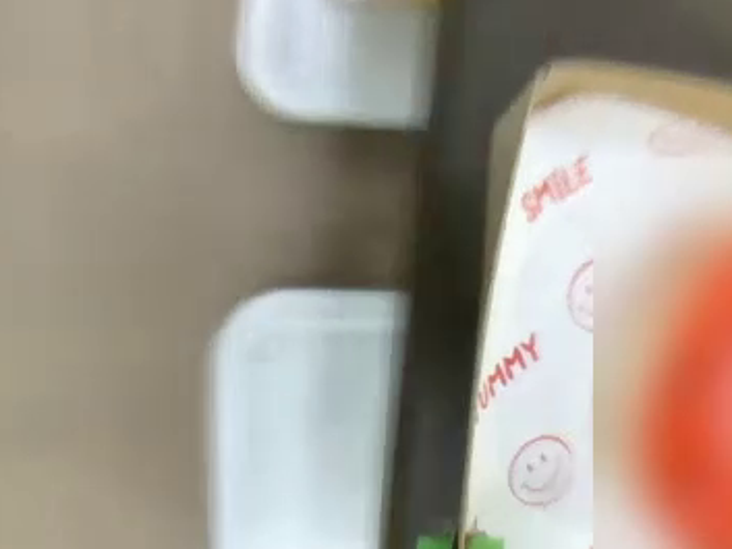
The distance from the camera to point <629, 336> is 14.8 cm.
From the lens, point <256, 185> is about 47.7 cm away.
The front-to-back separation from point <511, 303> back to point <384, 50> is 33.1 cm.
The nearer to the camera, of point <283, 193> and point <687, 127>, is point <687, 127>.
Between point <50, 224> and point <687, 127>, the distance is 39.9 cm.
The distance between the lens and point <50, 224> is 44.8 cm.
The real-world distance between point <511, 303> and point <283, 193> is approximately 34.8 cm.
